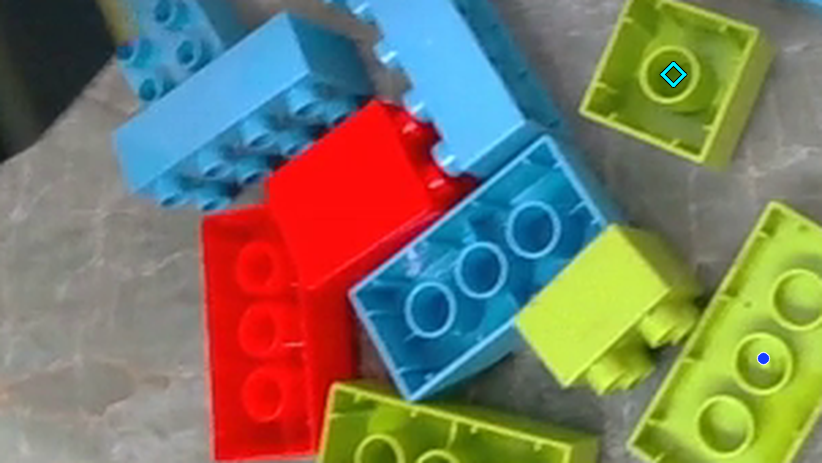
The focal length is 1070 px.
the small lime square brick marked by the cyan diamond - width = 4 cm
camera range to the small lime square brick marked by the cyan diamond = 25 cm
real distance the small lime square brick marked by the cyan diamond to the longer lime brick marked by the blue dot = 7 cm
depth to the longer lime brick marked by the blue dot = 23 cm
